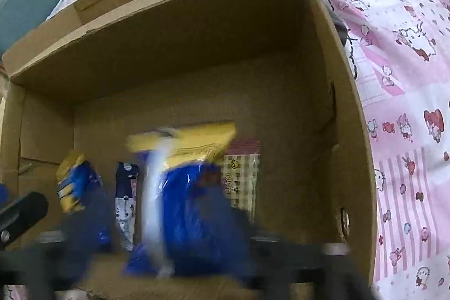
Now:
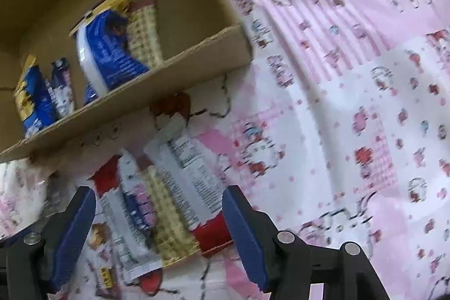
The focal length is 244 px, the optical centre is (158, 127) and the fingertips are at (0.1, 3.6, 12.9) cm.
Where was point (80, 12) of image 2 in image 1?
[159, 120]
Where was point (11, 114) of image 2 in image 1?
[53, 196]
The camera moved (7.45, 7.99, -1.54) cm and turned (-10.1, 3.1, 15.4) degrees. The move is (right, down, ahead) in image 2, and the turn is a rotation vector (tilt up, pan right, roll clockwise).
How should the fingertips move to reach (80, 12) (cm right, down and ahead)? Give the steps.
In image 1: (159, 120)
Lens distortion: too large to triangulate
Estimated depth ≈ 24.7 cm
Right of the camera ≈ -8.9 cm
Down from the camera ≈ -13.2 cm
Offset = (right, down, depth) - fingertips = (-8.9, -13.2, 24.7) - (0.1, 3.6, 12.9) = (-9.0, -16.8, 11.8) cm
Is that point where the fingertips would close? no
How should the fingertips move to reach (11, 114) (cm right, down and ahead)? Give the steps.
In image 1: (53, 196)
Lens distortion: too large to triangulate
Estimated depth ≈ 27.1 cm
Right of the camera ≈ -18.7 cm
Down from the camera ≈ -1.7 cm
Offset = (right, down, depth) - fingertips = (-18.7, -1.7, 27.1) - (0.1, 3.6, 12.9) = (-18.8, -5.3, 14.2) cm
Is that point where the fingertips would close? no
